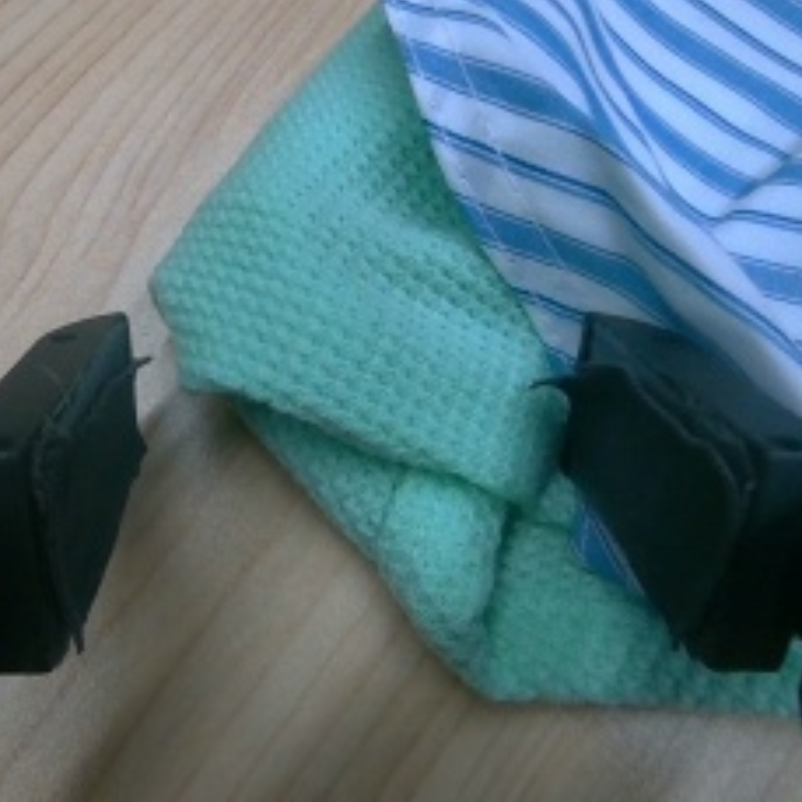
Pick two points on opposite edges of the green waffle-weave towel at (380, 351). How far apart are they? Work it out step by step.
True span ≈ 8.2 cm
Opposite edges: (249, 153), (618, 707)
Span in pixels = √((618 - 249)² + (707 - 153)²) = 666 px
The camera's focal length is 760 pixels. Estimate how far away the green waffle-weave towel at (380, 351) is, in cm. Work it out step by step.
Depth = focal length × true span / span in pixels = 760 × 8.2 / 666 = 9.4 cm
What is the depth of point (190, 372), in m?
0.09
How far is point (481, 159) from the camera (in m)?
0.09
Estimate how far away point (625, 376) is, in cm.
8.0
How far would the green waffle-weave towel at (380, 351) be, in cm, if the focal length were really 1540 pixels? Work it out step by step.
Depth = focal length × true span / span in pixels = 1540 × 8.2 / 666 = 19.0 cm
